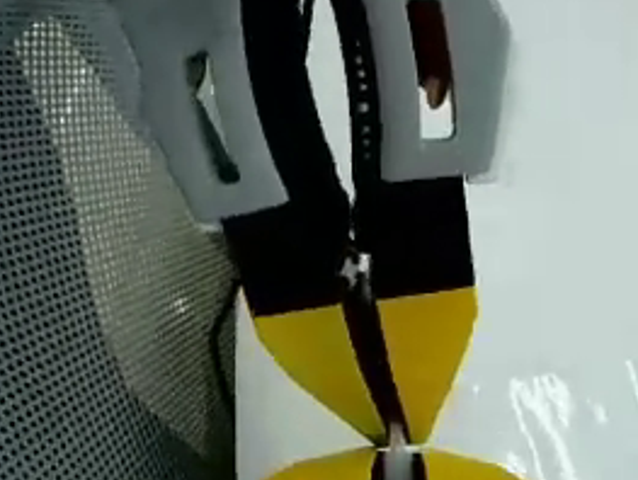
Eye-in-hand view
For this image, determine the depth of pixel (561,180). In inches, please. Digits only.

12

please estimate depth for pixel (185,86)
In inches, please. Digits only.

4

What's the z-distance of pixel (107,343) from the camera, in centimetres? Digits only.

19

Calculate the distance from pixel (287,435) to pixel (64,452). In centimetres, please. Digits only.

9

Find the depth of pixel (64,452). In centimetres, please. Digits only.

15

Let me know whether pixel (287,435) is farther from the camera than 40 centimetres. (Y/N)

N

